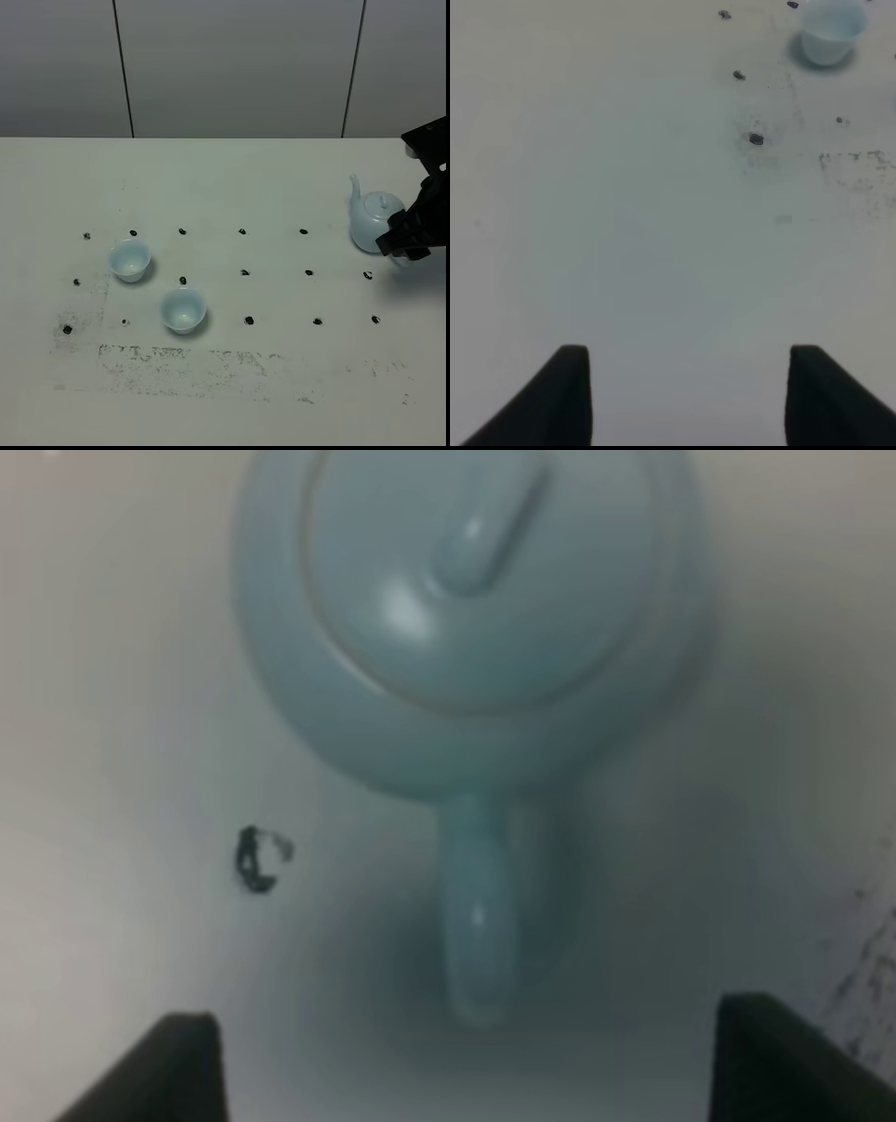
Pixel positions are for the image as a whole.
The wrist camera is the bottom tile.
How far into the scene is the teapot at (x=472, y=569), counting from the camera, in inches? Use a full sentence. From where the picture was taken, the teapot at (x=472, y=569) is about 5 in away.
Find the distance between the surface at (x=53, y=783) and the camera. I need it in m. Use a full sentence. Looking through the camera, the surface at (x=53, y=783) is about 0.20 m away.
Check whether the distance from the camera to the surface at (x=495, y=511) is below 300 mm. Yes.
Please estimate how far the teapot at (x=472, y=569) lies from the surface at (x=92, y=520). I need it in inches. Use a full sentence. The 3D distance between the teapot at (x=472, y=569) and the surface at (x=92, y=520) comes to 4 in.
